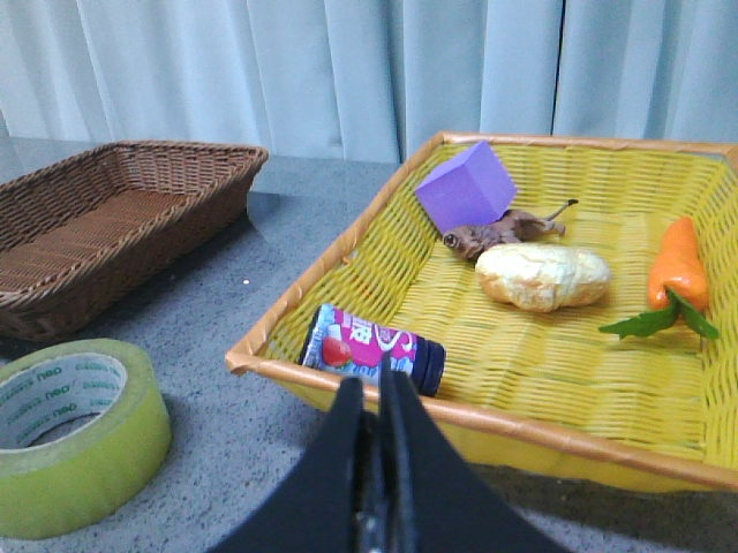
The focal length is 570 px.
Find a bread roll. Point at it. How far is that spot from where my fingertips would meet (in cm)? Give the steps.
Where the fingertips would meet: pixel (379, 418), depth ≈ 11.7 cm
Bread roll: pixel (542, 278), depth ≈ 39.6 cm
Ahead = object depth - fingertip depth = 39.6 - 11.7 = 27.9 cm
Right of the fingertips ≈ 12.0 cm
Down from the fingertips ≈ -2.1 cm
Distance = √(ahead² + right² + down²) = √(27.9² + 12.0² + (-2.1)²) = 30.4 cm
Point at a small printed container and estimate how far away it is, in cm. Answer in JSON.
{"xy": [375, 349], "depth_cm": 32.3}
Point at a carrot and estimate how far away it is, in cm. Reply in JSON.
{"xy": [677, 265], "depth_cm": 40.7}
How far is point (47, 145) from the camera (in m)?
0.950
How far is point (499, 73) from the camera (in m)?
0.670
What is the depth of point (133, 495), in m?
0.321
